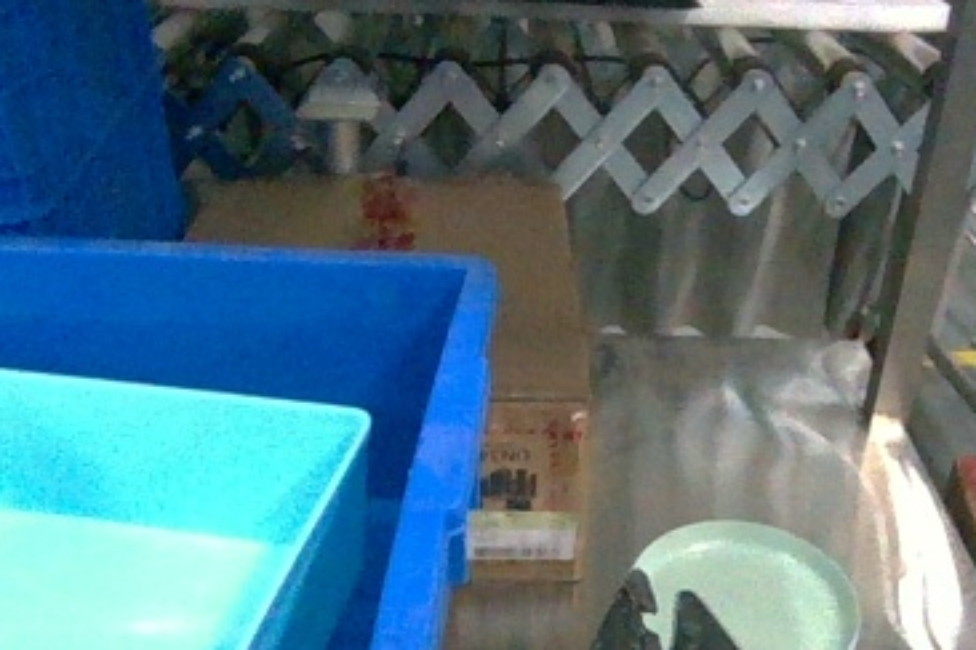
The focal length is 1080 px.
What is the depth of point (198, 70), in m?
1.187
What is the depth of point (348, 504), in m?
0.567
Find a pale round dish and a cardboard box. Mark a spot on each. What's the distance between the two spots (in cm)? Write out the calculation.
Pale round dish: at (780, 595), depth ≈ 87.7 cm
Cardboard box: at (505, 222), depth ≈ 108.6 cm
Difference in the image plane ≈ 40.8 cm
Depth difference = 108.6 - 87.7 = 20.9 cm
Distance = √(difference in the image plane² + depth difference²) = √(40.8² + 20.9²) = 45.8 cm
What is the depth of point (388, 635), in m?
0.364
